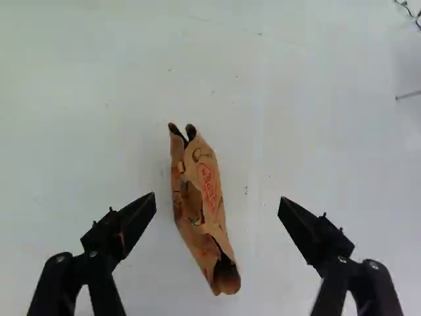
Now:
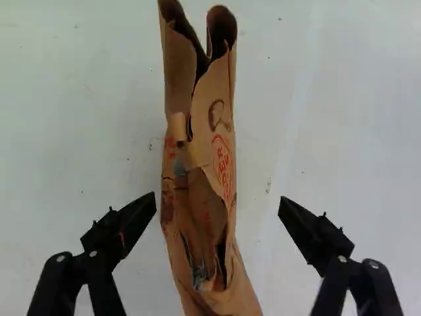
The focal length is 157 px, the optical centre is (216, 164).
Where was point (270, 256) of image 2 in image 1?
[255, 240]
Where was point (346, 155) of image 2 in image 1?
[301, 159]
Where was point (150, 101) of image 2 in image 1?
[161, 144]
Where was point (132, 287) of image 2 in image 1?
[161, 271]
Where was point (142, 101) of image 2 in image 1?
[155, 145]
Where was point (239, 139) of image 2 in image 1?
[222, 160]
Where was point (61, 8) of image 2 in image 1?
[97, 94]
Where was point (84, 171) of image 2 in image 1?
[123, 195]
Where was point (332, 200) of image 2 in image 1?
[296, 193]
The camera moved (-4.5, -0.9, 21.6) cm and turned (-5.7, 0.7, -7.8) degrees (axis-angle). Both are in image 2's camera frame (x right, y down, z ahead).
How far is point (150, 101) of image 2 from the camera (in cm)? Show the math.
Same point in image 1: (161, 144)
Lens distortion: small
With the camera's turn undone = (161, 144) rotated by (5.7, -0.7, 7.8) degrees = (162, 120)
Parallax in y = 120 - 101 = 19 px
Pixels from centre = 120 - 164 = -44 px
Depth = (focal length * move down - pixels from centre * move ahead) / parallax = (157 * (-0.9) - (-44) * 21.6) / 19 = (-141.3 - (-950.4)) / 19 = 809.1 / 19 = 42.6 cm
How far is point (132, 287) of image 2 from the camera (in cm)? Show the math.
Same point in image 1: (161, 271)
Lens distortion: small
With the camera's turn undone = (161, 271) rotated by (5.7, -0.7, 7.8) degrees = (150, 242)
Parallax in y = 242 - 287 = -45 px
Pixels from centre = 242 - 164 = 78 px
Depth = (focal length * move down - pixels from centre * move ahead) / parallax = (157 * (-0.9) - 78 * 21.6) / (-45) = (-141.3 - 1684.8) / (-45) = -1826.1 / (-45) = 40.6 cm
